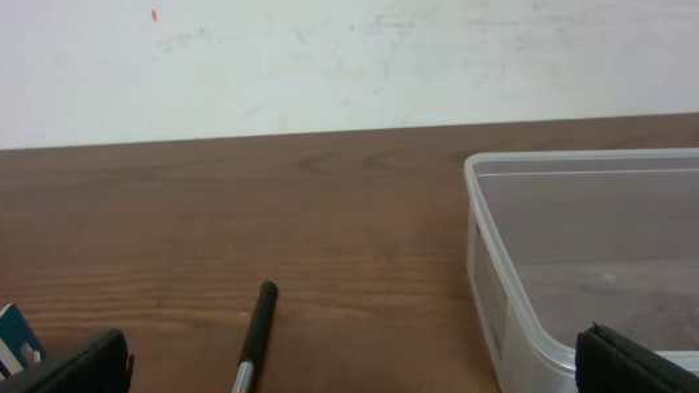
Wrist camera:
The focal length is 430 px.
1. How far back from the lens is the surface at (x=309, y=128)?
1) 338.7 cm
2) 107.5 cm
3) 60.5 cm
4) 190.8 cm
3
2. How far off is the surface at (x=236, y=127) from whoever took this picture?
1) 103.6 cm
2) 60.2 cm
2
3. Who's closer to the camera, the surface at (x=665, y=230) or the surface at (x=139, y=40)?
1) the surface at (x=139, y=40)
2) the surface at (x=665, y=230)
2
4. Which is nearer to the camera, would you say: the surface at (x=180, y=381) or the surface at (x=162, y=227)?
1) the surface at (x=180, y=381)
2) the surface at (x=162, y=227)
1
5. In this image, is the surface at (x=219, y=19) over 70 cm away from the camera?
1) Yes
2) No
2
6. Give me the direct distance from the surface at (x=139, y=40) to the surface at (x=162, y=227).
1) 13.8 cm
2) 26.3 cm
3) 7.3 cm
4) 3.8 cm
2
